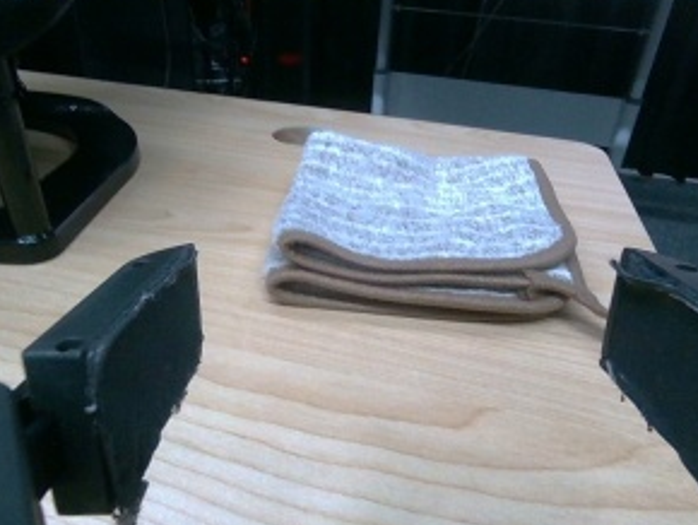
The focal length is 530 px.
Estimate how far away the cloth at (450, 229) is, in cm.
24.9
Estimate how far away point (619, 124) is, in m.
1.517
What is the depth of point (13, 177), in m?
0.235
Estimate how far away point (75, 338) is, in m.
0.064
